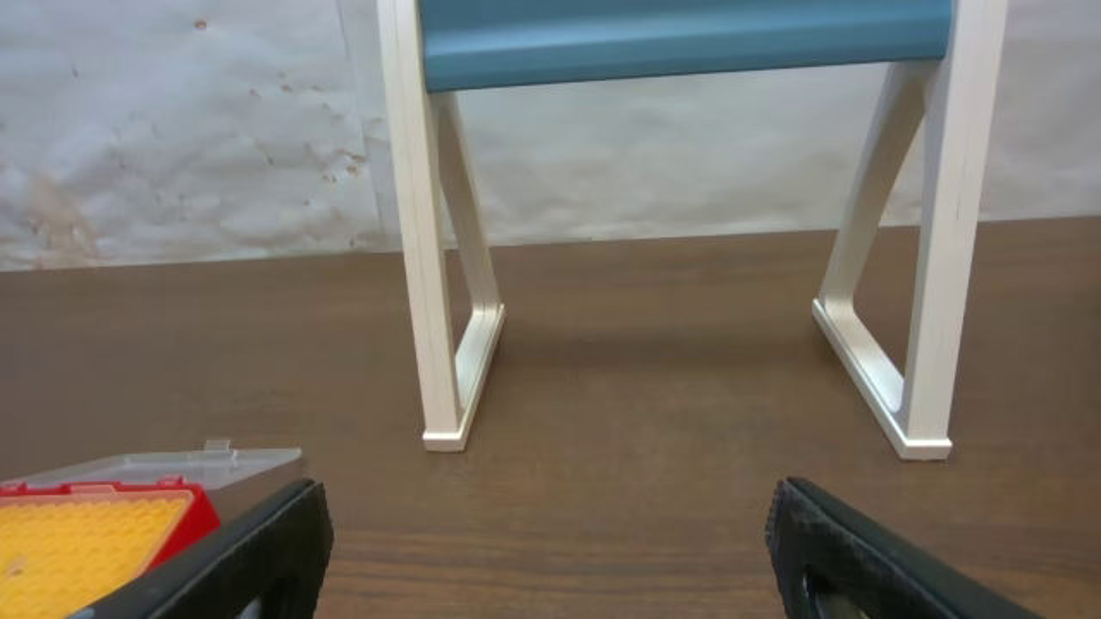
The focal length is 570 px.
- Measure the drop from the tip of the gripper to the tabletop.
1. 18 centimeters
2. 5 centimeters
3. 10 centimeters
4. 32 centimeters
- 1
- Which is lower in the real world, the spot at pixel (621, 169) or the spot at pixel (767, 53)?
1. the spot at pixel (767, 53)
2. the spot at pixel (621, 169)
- 2
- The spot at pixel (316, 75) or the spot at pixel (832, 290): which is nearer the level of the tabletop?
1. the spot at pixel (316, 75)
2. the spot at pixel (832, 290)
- 2
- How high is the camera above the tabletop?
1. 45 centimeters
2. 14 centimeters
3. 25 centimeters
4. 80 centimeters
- 3
